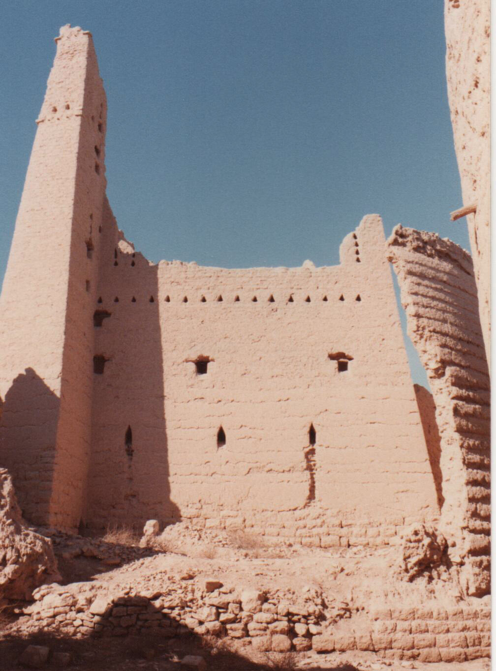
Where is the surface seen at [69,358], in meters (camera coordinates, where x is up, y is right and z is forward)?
(-0.42, -3.32, 10.51)

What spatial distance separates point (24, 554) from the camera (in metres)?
7.15

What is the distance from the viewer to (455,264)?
34.5ft

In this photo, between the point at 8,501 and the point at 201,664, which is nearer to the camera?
the point at 201,664

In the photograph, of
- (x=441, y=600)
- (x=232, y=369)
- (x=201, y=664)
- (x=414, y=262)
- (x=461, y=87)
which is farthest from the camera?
(x=232, y=369)

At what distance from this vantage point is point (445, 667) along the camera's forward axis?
6.10 metres

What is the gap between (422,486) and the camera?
33.5 feet

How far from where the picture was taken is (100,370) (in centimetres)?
1212

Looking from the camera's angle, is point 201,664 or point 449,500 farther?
point 449,500

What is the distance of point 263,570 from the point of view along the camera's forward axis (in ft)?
25.8

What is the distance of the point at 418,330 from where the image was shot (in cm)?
876

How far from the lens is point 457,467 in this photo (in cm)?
781

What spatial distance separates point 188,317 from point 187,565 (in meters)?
5.75

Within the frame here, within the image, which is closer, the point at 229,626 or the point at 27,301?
the point at 229,626

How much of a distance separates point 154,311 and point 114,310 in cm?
89

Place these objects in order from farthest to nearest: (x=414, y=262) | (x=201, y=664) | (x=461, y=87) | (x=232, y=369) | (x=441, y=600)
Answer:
1. (x=232, y=369)
2. (x=414, y=262)
3. (x=441, y=600)
4. (x=201, y=664)
5. (x=461, y=87)

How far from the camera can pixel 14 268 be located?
11086 mm

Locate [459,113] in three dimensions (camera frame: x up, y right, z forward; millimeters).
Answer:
(1491, 1420, 3783)

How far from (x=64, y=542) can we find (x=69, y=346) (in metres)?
3.55

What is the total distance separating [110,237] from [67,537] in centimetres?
685

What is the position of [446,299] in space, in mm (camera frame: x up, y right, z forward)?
(605, 3334, 9500)

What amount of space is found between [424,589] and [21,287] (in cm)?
866

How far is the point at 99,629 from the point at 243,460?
488cm
